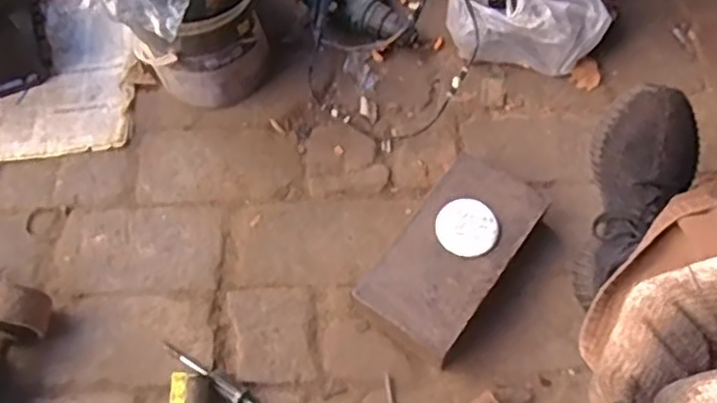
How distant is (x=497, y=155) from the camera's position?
2.870 ft

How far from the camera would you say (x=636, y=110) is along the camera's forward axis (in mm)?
666

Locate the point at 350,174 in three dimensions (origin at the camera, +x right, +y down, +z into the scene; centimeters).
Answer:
(-1.0, -3.4, 86.3)

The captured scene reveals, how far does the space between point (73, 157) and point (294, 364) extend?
403mm

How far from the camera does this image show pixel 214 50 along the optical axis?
0.824 meters

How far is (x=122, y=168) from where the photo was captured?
884mm

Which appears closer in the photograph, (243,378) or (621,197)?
(621,197)

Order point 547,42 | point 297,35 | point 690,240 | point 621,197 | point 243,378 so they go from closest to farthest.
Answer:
1. point 690,240
2. point 621,197
3. point 243,378
4. point 547,42
5. point 297,35

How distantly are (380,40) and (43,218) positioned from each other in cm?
49.5

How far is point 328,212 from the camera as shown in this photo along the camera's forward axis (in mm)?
843

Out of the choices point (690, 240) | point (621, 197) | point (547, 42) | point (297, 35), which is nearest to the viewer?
point (690, 240)

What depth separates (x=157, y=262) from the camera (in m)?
0.826

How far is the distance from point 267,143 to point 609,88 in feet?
1.496

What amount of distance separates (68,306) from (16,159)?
0.738 feet

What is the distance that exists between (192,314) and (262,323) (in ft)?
0.269

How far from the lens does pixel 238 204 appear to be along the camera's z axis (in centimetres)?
85.4

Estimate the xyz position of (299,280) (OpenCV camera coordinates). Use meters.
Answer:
(-0.070, 0.094, 0.813)

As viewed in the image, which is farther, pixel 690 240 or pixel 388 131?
pixel 388 131

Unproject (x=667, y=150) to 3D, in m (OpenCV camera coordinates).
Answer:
(0.298, -0.049, 0.662)

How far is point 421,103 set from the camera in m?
0.910

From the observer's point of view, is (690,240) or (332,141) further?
(332,141)

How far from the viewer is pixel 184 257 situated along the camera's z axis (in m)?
0.827

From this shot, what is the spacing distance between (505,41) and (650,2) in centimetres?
24.9
